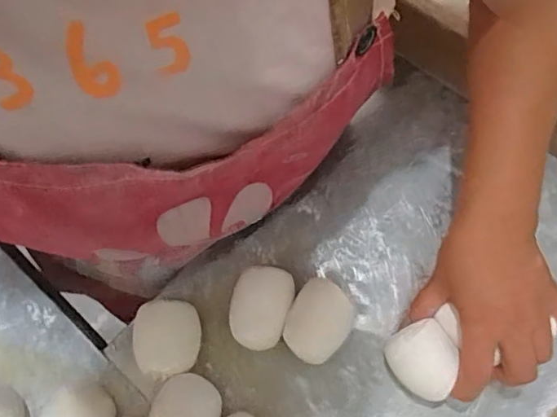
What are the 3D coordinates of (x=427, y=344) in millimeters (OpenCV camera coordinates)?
(114, 103, 391)

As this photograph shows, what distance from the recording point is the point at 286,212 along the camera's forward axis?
1.578 feet

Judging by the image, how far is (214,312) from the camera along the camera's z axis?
455 millimetres

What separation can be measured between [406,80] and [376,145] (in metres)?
0.084

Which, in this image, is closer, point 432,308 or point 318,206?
point 432,308

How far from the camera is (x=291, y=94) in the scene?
300 mm

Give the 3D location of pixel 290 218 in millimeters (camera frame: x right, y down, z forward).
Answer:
(11, 9, 479)

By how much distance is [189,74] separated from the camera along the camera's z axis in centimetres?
27.2

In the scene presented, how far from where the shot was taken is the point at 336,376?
0.431m

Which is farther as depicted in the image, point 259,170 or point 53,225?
point 259,170

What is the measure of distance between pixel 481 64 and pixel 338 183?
0.562ft

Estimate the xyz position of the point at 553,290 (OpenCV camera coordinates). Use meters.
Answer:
(0.210, 0.063, 0.393)

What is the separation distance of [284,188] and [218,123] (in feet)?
0.415

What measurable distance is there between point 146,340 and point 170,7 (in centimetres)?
26.4

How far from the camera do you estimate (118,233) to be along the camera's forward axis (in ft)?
1.127

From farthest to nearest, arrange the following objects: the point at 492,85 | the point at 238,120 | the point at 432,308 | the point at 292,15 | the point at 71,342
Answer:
the point at 71,342
the point at 432,308
the point at 492,85
the point at 238,120
the point at 292,15

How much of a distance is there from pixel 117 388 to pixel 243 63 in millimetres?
297

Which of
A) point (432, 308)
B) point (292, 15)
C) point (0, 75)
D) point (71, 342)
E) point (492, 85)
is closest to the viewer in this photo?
point (0, 75)

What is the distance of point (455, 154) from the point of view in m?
0.499

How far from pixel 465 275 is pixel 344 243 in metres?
0.120

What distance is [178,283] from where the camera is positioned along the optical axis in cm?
46.0

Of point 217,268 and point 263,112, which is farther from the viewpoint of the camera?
point 217,268

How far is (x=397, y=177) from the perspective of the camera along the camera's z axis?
48.9cm
